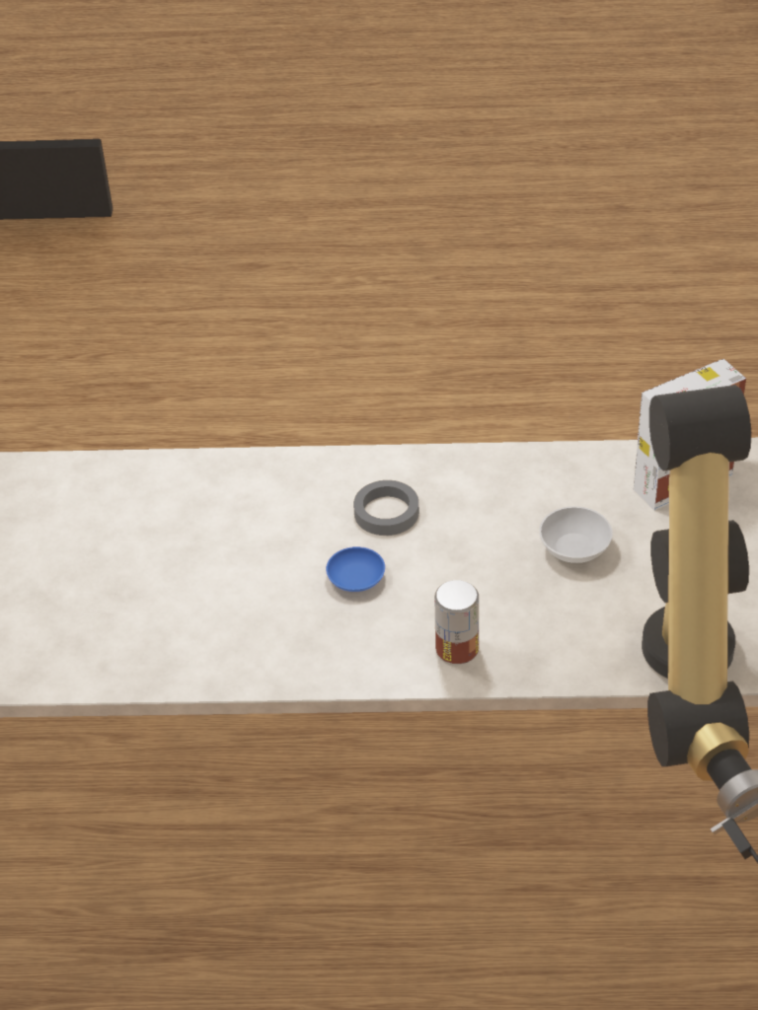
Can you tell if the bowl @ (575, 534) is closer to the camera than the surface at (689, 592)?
no
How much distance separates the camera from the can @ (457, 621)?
Its depth is about 2.51 metres.
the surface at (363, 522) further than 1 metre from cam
yes
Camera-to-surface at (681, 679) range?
The camera is 2.34 metres from the surface at (681, 679).
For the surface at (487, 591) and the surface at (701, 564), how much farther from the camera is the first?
Roughly 0.36 metres.
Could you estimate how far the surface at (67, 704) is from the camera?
About 2.55 metres.
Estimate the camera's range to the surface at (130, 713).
Somewhere near 2.57 metres.
